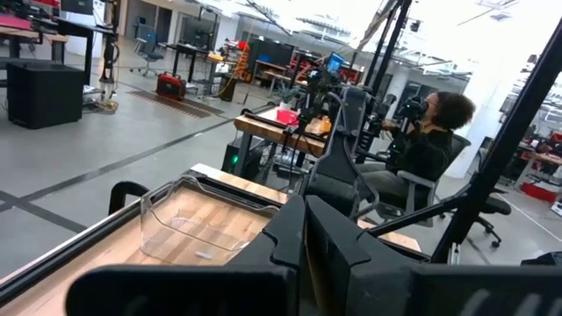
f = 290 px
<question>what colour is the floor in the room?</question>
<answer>light grey with darker lines</answer>
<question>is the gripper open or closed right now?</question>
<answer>it looks closed, with the fingers together.</answer>
<question>Work out how far the spot at pixel (453, 223) is from the camera's viewpoint. (in m) A rough figure will do. Leave out the unit.</question>
<answer>0.7</answer>
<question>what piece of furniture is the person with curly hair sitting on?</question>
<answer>chair</answer>
<question>Figure out whether the seated person at (431, 144) or the spot at pixel (511, 63) is nearer the camera.</question>
<answer>seated person at (431, 144)</answer>
